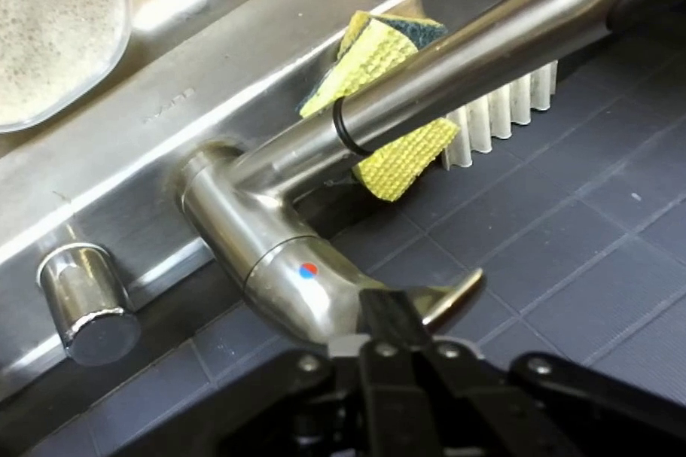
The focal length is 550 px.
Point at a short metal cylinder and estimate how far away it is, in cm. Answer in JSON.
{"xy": [95, 321], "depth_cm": 29.5}
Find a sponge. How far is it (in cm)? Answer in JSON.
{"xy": [382, 38], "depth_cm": 30.2}
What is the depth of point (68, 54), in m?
0.35
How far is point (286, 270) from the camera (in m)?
0.27
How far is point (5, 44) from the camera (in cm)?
32.7
